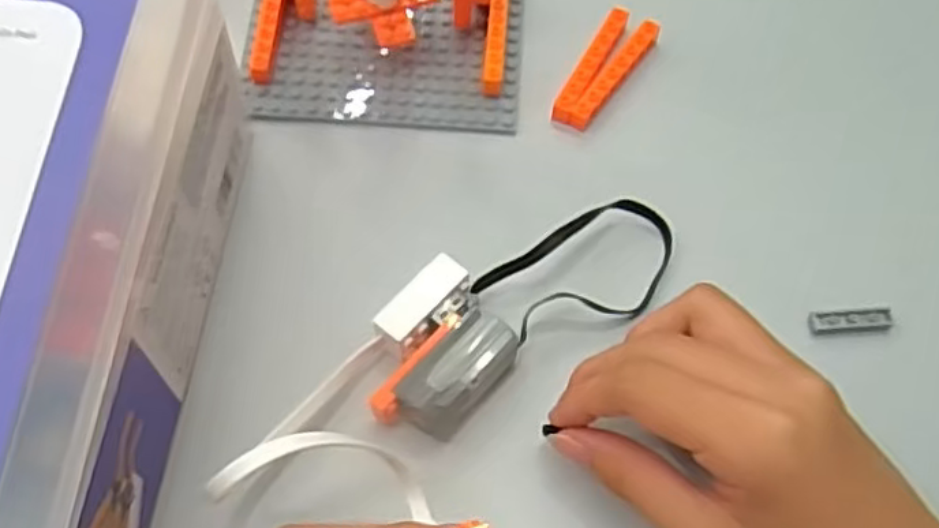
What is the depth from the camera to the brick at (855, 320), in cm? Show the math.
Edges: (807, 326), (894, 318)
Real size parallel to the image plane ≈ 3.5 cm
Size in the image = sqrt((894 - 807)^2 + (326 - 318)^2) = 87 px
Focal length ≈ 860 px
Distance = focal length * real size / size in the image = 860 * 3.5 / 87 = 34.6 cm
